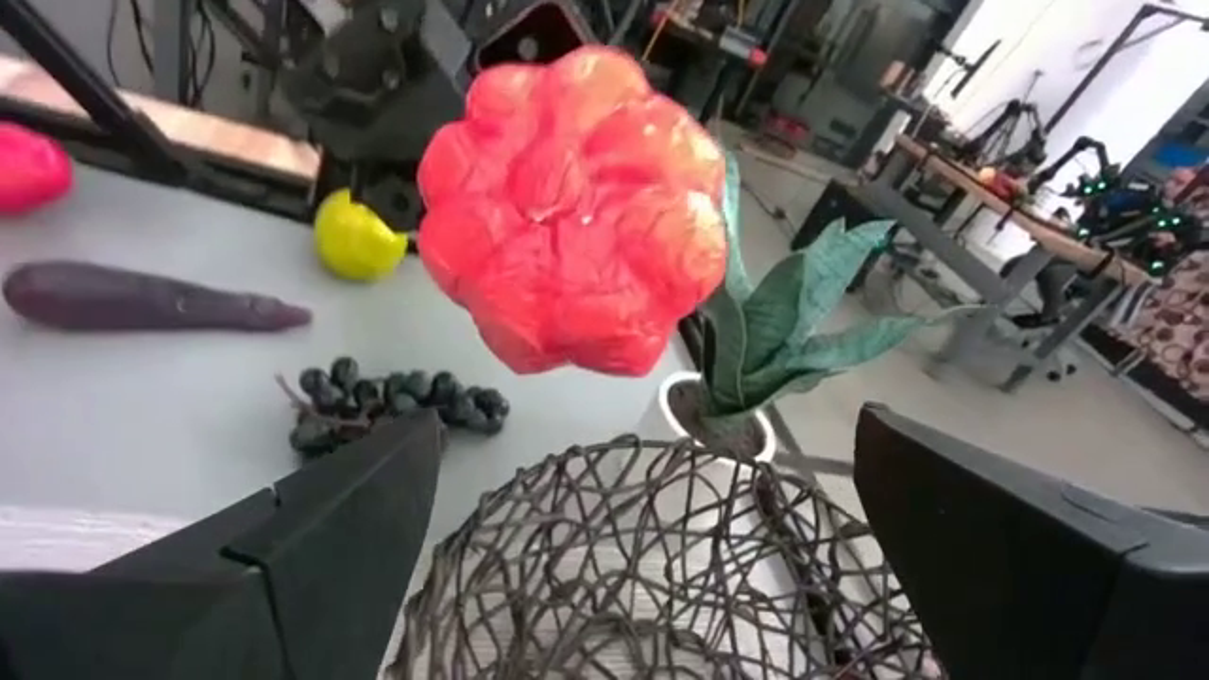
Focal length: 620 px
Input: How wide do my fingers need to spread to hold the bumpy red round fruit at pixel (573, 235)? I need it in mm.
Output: Roughly 65 millimetres.
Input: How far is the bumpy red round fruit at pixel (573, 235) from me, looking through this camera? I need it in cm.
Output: Roughly 13.0 centimetres.
